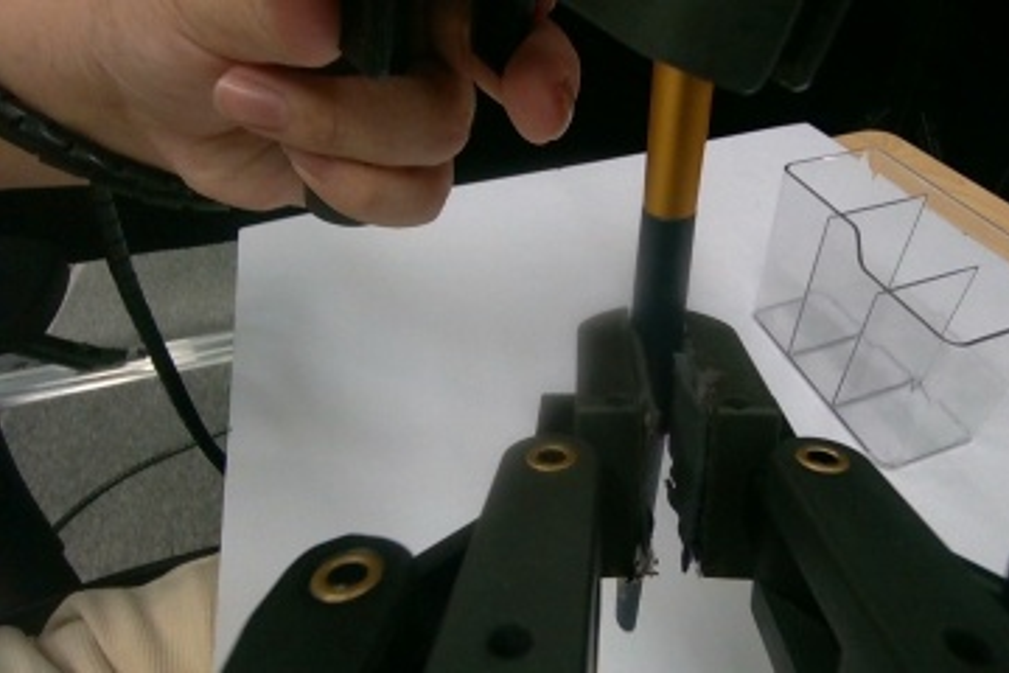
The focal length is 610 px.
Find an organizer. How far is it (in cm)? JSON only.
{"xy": [915, 357], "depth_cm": 25.7}
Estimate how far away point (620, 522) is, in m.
0.077
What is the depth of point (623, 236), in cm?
44.7
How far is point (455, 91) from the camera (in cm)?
14.6
